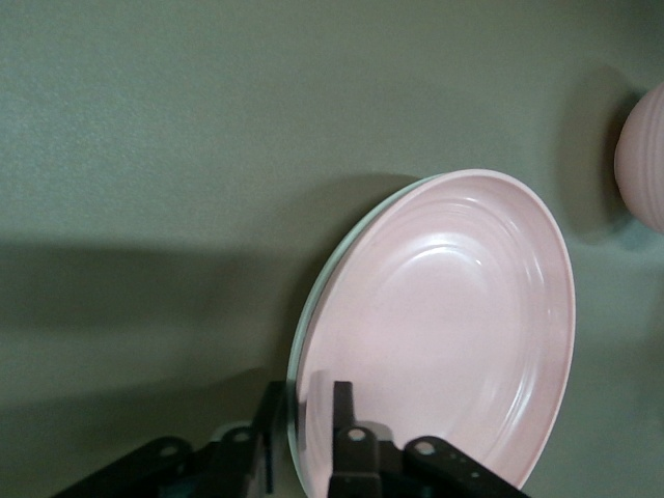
<question>What depth would a depth sensor at the camera report for the point at column 644, row 135?</question>
<answer>Roughly 0.274 meters.</answer>
<question>Camera distance of the beige plate @ column 301, row 342?</question>
<answer>It's 0.167 meters away.</answer>
<question>the depth at the point at column 330, row 149?</question>
<answer>0.187 meters from the camera.</answer>
<question>In this picture, how far from the camera is the point at column 543, row 481?</question>
<answer>The point at column 543, row 481 sits about 0.302 meters away.</answer>
<question>The point at column 264, row 132 or the point at column 558, row 232, which one's closer?</question>
<answer>Pretty sure it's the point at column 264, row 132.</answer>
<question>In this picture, how far from the camera is the point at column 94, row 395?</question>
<answer>Roughly 0.147 meters from the viewpoint.</answer>
